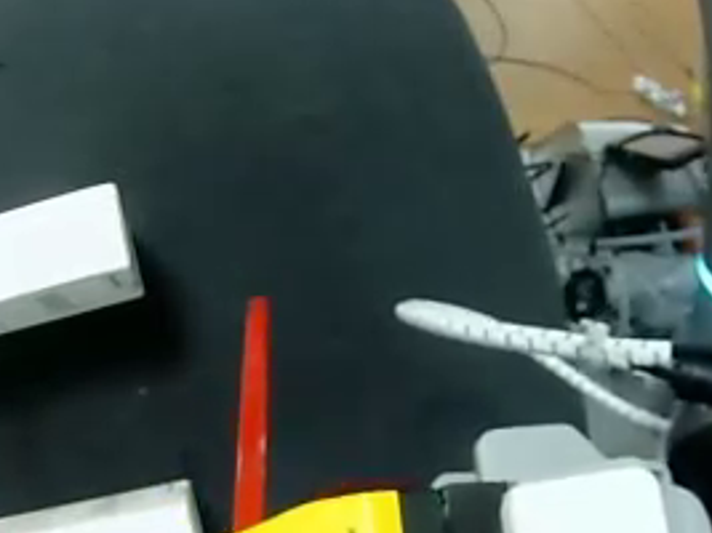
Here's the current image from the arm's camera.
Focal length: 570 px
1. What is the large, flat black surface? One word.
Table
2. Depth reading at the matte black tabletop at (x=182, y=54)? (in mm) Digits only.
508
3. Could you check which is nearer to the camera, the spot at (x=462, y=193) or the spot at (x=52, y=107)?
spot at (x=52, y=107)
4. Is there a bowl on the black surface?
No, there's no bowl.
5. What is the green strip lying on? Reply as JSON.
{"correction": "The strip is red, not green", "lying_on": "black tabletop"}
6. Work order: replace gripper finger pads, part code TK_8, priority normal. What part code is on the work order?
The part code is TK_8.
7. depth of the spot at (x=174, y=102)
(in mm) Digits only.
494
